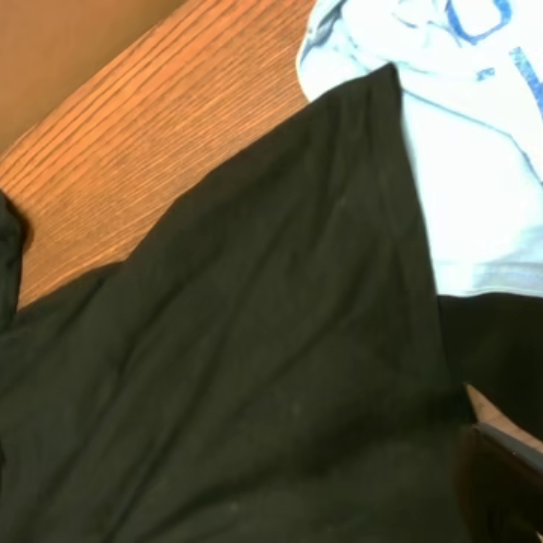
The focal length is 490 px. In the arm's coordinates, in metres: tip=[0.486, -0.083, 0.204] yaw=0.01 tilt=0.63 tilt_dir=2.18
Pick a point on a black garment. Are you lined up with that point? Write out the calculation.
Black garment: pixel (219, 394)
Going straight down, the gripper lands at: (361, 355)
Offset right in the picture: about -0.091 m
Offset up in the picture: about -0.030 m
Picture right, in the arm's axes = (cos(yaw), sin(yaw)) = (cos(0.01), sin(0.01)) = (1.000, 0.010)
Picture up, in the arm's axes = (-sin(yaw), cos(yaw)) = (-0.010, 1.000)
Move = offset right * picture right + offset up * picture up = -0.091 * (1.000, 0.010) + (-0.030) * (-0.010, 1.000) = (-0.091, -0.031) m
New position = tip + move = (0.486, -0.083) + (-0.091, -0.031) = (0.395, -0.114) m
Distance to move = sqrt((-0.091)^2 + (-0.031)^2) = 0.096 m
Lined up (within 0.02 m)? 0.096 >= 0.02, so no
